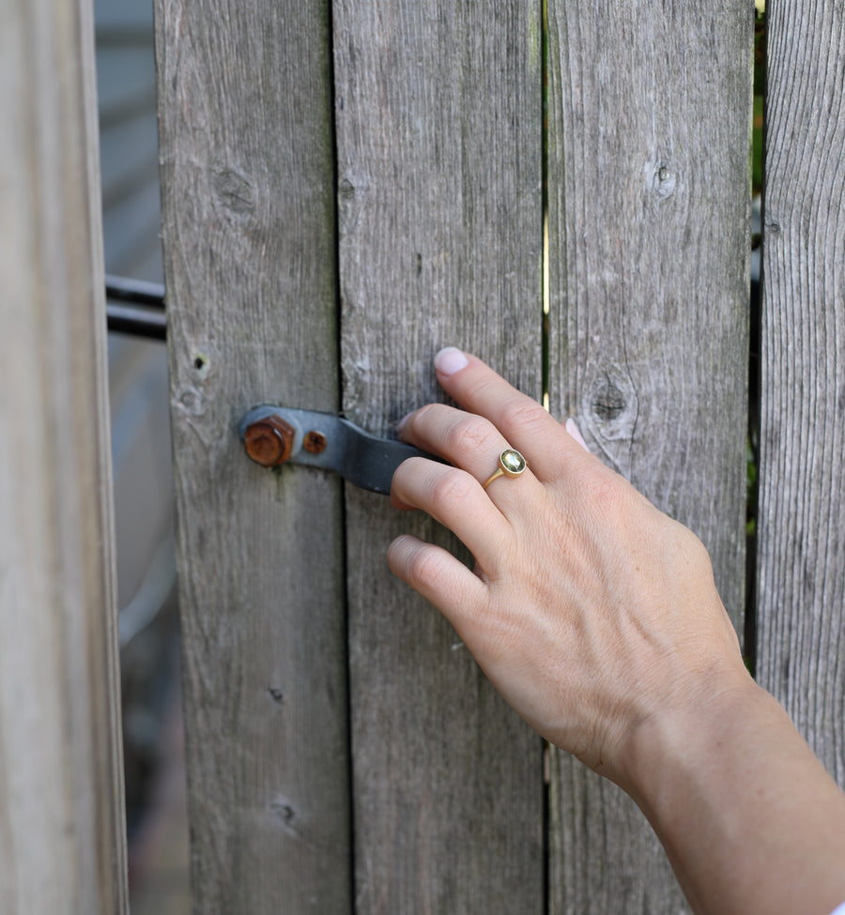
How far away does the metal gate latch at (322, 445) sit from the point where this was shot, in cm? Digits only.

44

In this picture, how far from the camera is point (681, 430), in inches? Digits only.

17

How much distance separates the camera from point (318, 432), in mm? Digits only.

436

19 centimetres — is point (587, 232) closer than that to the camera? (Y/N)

N

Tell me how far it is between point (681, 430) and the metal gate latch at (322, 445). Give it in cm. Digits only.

15

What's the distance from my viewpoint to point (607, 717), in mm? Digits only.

376

